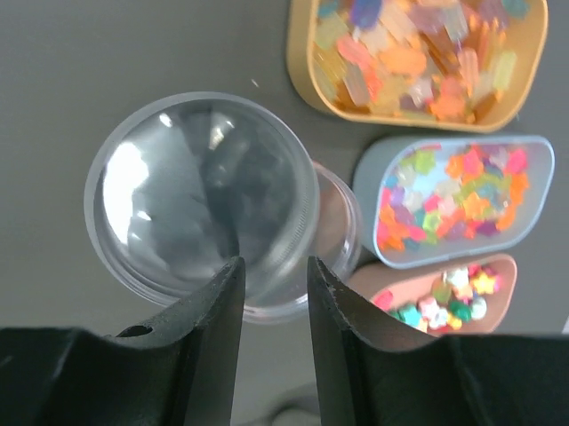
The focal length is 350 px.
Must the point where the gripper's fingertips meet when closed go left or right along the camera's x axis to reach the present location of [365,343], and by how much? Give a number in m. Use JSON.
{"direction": "right", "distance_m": 0.018}

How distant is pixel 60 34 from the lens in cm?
18.4

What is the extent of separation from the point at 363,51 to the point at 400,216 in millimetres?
138

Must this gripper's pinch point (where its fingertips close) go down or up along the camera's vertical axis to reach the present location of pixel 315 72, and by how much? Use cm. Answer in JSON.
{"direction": "up", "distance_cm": 11.2}

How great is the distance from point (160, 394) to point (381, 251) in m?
0.252

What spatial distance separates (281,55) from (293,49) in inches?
0.83

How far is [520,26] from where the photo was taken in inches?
10.17

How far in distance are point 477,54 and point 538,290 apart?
0.346 metres

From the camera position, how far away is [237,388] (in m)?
0.319

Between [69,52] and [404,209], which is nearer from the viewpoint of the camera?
[69,52]

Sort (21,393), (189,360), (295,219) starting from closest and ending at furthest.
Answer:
(21,393)
(189,360)
(295,219)

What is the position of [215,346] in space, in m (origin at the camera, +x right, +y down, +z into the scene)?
(-0.016, 0.031, 0.081)

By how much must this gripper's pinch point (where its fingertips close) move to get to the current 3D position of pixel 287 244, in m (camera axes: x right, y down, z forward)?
(0.005, -0.007, 0.013)

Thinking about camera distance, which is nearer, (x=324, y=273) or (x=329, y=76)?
(x=324, y=273)

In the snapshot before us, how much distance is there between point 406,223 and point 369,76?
0.130m

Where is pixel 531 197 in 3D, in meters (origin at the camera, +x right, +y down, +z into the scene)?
(0.233, -0.018, 0.326)

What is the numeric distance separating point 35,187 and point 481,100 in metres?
0.320

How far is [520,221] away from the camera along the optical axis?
33.1 cm

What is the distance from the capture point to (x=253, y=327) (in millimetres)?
301

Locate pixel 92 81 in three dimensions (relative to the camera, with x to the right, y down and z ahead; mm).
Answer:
(-110, -77, 196)

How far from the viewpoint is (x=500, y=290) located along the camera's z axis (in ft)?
1.179

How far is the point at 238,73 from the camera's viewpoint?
0.224 meters

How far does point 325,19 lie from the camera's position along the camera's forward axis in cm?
21.1

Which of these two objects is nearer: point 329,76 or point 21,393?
point 21,393

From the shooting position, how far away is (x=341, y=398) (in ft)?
0.226

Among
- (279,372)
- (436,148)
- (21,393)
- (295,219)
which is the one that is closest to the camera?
(21,393)

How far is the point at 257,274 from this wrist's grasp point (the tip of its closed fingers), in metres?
0.019
